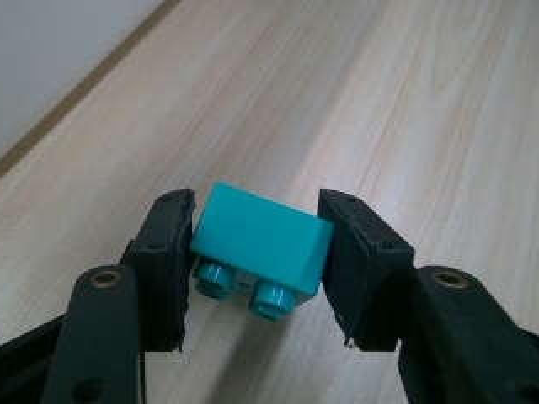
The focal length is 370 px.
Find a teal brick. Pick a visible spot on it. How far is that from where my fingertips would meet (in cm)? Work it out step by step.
Where the fingertips would meet: at (256, 226), depth ≈ 11.4 cm
Teal brick: at (260, 244), depth ≈ 8.7 cm
Ahead = object depth - fingertip depth = 8.7 - 11.4 = -2.7 cm
Right of the fingertips ≈ -0.1 cm
Down from the fingertips ≈ 0.3 cm
Straight-line distance = sqrt(ahead^2 + right^2 + down^2) = sqrt((-2.7)^2 + (-0.1)^2 + 0.3^2) = 2.7 cm
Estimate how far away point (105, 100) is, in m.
0.15
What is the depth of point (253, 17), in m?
0.18
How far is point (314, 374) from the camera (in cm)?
11.4
